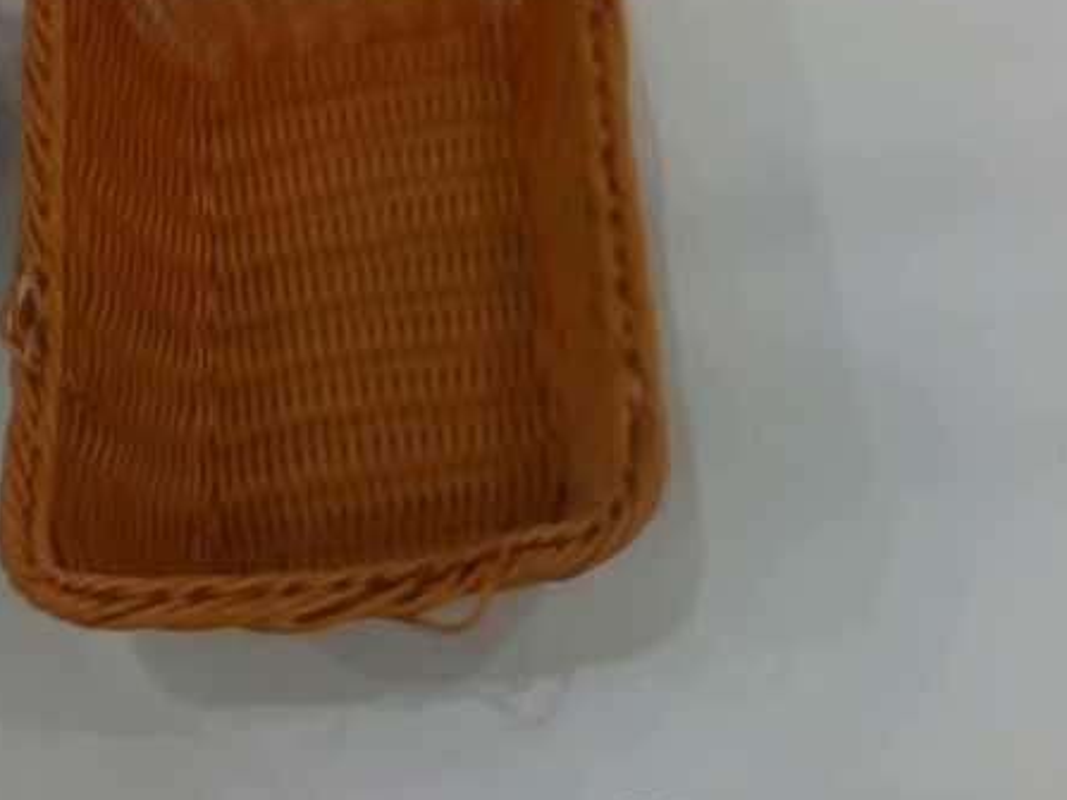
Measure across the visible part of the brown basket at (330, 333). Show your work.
Real size ~ 19.6 cm
Edges: (17, 279), (645, 279)
Apparent size = 645 - 17 = 628 px
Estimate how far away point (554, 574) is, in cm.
38.7
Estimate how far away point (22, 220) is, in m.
0.46
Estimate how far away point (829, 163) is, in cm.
52.3
